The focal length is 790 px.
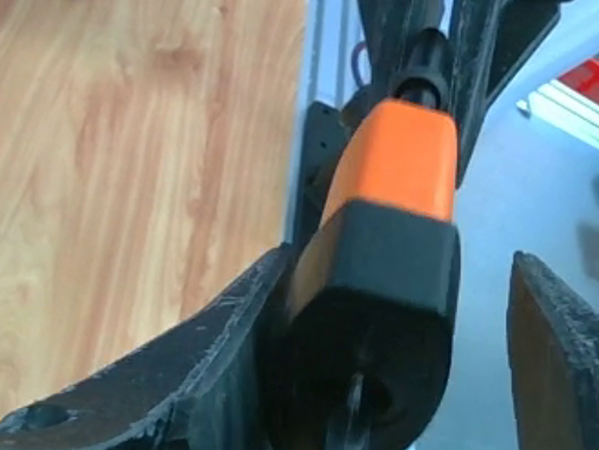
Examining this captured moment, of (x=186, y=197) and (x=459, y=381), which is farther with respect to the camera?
(x=459, y=381)

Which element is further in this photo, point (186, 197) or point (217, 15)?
point (217, 15)

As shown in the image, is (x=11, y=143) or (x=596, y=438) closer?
(x=596, y=438)

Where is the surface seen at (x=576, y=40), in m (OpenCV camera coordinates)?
(0.190, -0.126, 0.514)

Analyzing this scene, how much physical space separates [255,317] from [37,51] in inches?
21.49

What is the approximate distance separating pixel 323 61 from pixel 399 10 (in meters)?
0.623

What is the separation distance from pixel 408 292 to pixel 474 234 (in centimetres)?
67.5

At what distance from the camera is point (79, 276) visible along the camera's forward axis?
539 mm

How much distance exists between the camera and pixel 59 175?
0.566m

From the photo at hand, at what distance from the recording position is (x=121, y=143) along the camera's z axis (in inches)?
23.78

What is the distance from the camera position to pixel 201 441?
0.082 metres

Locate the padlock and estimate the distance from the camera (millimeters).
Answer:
(379, 232), 110 millimeters

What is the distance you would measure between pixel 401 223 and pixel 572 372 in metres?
0.033

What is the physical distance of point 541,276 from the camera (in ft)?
0.398

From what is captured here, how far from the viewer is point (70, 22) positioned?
2.077 ft

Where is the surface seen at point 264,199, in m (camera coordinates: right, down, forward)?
(-0.026, -0.021, 0.648)

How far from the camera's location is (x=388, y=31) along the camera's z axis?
0.156 metres

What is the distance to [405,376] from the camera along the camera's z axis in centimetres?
10.9
